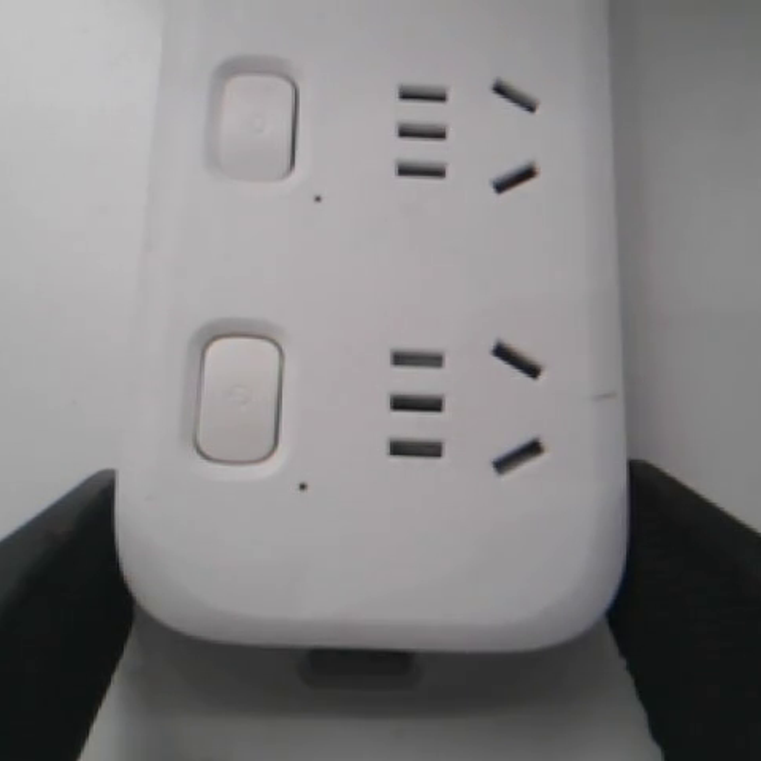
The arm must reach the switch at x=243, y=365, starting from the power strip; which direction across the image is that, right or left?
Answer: left
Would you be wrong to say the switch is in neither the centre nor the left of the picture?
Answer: yes
